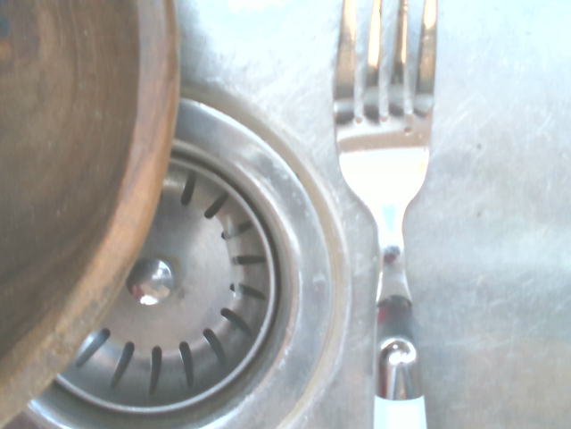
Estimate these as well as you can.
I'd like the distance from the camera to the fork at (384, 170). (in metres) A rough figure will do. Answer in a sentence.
It's roughly 0.15 m from the lens.
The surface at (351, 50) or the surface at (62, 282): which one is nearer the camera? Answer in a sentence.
The closer one is the surface at (62, 282).
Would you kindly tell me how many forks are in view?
There is one fork in view.
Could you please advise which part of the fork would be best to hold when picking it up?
Its handle, away from the tines
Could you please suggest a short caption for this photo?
Fork and wooden dish in a sink
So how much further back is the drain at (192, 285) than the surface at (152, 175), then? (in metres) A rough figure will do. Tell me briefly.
About 0.07 m.
